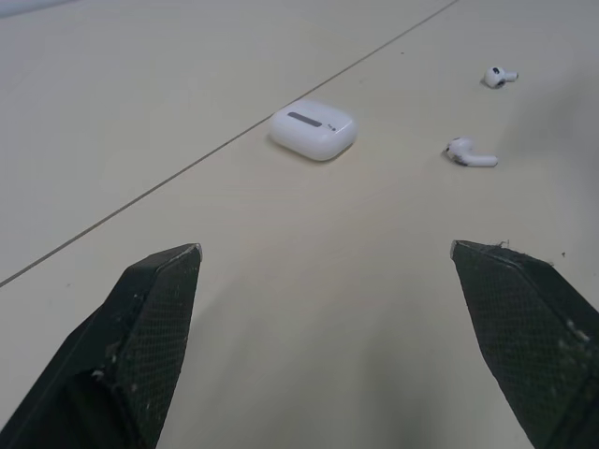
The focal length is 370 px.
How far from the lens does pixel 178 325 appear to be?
0.267ft

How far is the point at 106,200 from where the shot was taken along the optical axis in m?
0.205

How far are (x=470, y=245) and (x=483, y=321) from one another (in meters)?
0.019

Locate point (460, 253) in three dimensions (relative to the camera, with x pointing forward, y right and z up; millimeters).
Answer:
(97, 42, -8)

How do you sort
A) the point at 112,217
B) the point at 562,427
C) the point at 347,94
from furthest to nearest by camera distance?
the point at 347,94, the point at 112,217, the point at 562,427

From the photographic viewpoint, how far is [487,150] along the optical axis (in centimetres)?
23.7

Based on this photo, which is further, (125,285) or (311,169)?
(311,169)

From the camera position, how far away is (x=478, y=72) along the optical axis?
316 mm

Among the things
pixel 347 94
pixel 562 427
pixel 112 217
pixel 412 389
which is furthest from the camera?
pixel 347 94

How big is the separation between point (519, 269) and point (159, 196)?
0.183 metres

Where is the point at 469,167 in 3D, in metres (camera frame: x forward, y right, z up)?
(0.225, 0.103, 0.034)

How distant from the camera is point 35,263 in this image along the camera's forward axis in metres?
0.175

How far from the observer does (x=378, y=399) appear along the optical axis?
121mm

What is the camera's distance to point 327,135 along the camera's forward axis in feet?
0.722

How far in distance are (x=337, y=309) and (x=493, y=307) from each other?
0.248ft

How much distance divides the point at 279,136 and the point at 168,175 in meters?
0.071

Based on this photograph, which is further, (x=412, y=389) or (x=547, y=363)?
(x=412, y=389)

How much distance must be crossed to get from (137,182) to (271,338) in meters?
0.132

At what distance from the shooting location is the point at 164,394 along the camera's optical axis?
0.072 metres

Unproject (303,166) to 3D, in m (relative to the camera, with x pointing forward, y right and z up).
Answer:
(0.228, 0.002, 0.036)

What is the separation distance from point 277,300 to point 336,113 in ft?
0.440

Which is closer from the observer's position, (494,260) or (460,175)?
(494,260)

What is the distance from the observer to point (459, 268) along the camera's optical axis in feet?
0.321
